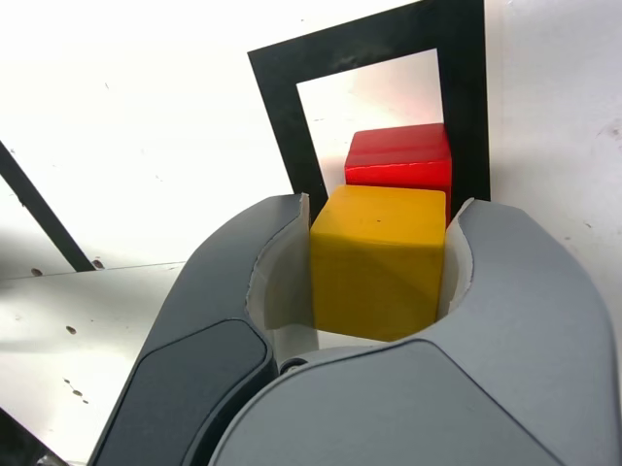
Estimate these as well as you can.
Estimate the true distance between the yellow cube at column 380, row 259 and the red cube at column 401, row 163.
About 0.047 meters
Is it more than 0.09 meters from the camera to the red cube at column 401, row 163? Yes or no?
Yes
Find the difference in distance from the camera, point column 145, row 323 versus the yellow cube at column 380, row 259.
About 0.193 meters
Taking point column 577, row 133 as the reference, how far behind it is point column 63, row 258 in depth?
About 0.120 meters
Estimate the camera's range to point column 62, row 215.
About 0.254 meters
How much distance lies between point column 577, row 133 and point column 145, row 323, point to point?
About 0.309 meters
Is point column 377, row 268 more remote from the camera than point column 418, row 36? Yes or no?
No
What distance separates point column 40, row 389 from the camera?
About 0.422 meters
